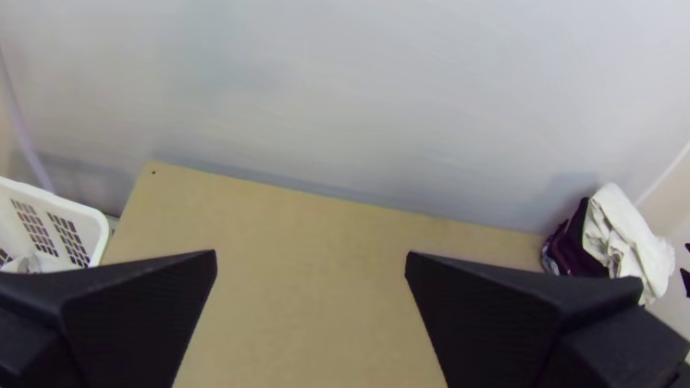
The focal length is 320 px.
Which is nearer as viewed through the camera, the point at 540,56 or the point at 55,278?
the point at 55,278

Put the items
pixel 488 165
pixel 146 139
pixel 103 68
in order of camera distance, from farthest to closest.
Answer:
pixel 488 165 > pixel 146 139 > pixel 103 68

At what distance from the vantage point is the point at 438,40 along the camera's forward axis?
0.42m

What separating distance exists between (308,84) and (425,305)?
0.44 metres

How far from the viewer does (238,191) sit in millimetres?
548

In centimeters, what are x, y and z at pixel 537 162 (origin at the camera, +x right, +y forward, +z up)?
(43.8, 62.5, 6.6)

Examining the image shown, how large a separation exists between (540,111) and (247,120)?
1.812 feet

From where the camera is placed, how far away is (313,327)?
1.459 feet

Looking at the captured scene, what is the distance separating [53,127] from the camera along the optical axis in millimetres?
489

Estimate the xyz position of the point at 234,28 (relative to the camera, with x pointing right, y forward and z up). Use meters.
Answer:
(-0.153, 0.391, 0.237)

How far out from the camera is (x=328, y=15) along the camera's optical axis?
1.270 feet

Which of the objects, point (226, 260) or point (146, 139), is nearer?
point (226, 260)

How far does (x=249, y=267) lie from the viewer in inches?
18.53

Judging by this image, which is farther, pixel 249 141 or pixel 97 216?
pixel 249 141

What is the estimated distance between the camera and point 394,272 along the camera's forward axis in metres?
0.55

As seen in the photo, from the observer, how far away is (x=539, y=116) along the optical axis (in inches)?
20.84

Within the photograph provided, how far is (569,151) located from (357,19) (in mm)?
560

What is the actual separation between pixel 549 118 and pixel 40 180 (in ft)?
4.22

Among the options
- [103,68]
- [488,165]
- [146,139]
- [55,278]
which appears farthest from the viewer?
[488,165]

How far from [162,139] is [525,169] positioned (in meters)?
0.78

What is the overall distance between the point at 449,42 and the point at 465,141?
21.6cm

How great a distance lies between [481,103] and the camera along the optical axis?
0.51 meters

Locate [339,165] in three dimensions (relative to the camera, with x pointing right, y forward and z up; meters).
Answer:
(-0.010, 0.621, 0.055)
